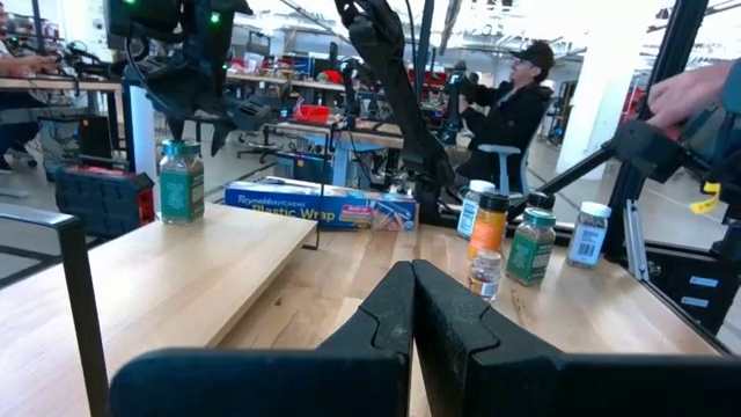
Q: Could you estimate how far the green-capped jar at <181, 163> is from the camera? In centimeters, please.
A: 46.4 centimeters
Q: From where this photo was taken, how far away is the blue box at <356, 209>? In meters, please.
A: 0.681 meters
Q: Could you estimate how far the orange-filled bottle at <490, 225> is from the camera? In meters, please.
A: 0.589 meters
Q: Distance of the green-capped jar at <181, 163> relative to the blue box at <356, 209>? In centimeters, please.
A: 30.5 centimeters
